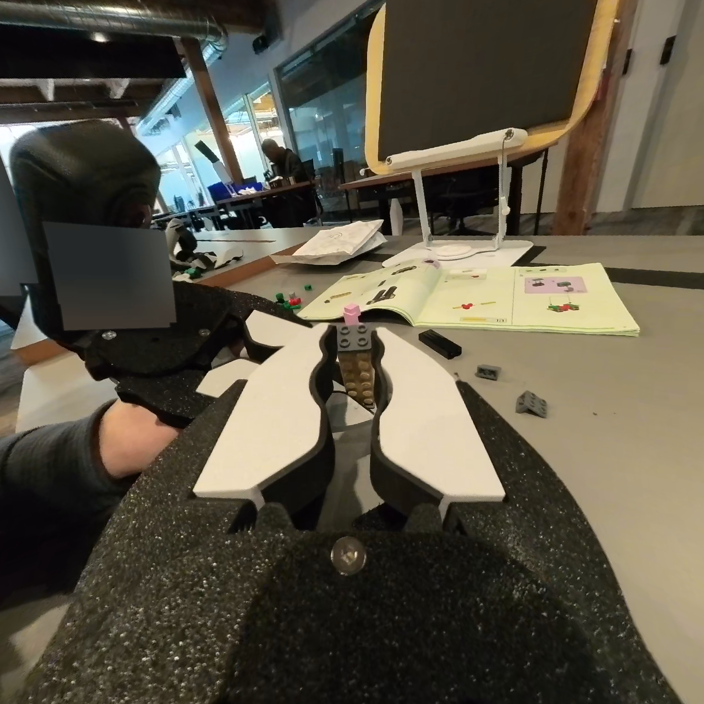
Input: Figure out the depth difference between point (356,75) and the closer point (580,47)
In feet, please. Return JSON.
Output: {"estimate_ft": 12.5}
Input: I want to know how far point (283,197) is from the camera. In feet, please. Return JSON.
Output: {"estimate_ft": 10.8}
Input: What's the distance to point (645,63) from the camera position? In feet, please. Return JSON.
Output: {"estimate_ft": 7.5}
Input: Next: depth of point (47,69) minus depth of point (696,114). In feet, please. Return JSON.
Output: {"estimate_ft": 3.7}
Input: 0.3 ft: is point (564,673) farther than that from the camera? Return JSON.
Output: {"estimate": false}
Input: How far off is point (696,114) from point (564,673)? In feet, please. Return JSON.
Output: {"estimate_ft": 13.0}
